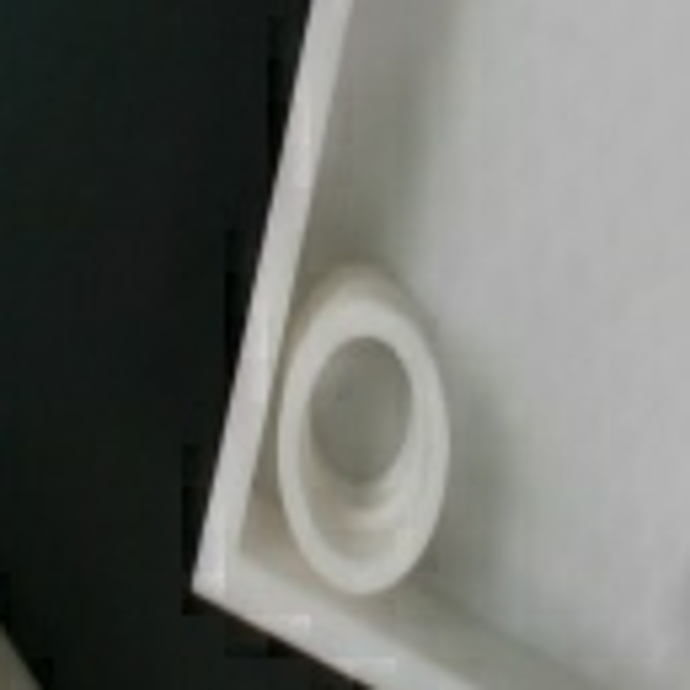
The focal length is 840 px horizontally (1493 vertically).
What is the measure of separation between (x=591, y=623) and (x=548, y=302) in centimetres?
4.7

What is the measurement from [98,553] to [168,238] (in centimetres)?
4.2

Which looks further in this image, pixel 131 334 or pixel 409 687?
pixel 131 334

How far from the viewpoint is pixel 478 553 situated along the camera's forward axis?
195 mm

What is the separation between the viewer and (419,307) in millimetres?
184

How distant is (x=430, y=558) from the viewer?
194mm

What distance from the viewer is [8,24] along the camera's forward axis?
0.178 m

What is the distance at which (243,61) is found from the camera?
180 mm

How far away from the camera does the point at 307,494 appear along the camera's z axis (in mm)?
167

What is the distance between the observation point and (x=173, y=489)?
0.190m

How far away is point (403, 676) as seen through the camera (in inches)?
6.46

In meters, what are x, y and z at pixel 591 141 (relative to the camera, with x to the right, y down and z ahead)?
(0.053, -0.025, 0.180)

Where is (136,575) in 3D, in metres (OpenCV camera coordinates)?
(-0.045, 0.028, 0.192)

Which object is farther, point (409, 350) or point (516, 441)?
point (516, 441)

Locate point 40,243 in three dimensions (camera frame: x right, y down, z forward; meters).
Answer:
(-0.062, -0.012, 0.183)

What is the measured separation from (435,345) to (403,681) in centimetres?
4.4

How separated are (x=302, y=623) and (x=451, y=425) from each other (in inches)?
1.83

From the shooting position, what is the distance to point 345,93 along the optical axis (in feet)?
0.582

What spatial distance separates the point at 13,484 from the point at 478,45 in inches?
4.38

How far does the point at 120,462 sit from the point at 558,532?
99mm

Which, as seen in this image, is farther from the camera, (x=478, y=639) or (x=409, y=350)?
(x=478, y=639)
